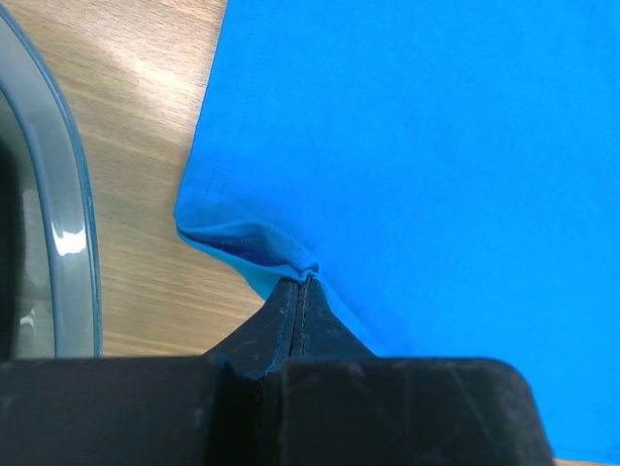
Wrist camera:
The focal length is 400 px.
The point at <283, 327> and the point at <471, 148> differ in depth, and the closer of them is the point at <283, 327>.
The point at <458, 133> lies at a distance from the point at <283, 327> of about 16.9 cm.
Out of the point at <128, 117> and the point at <411, 187>, the one further from the camera is the point at <411, 187>.
The distance from the point at <459, 262> to the point at <362, 212> is 7.0 cm.
The actual distance between the point at <471, 148> and the point at <411, 187> is close to 4.1 cm.
From where the picture was taken, the point at <459, 262> is about 23.5 cm away.
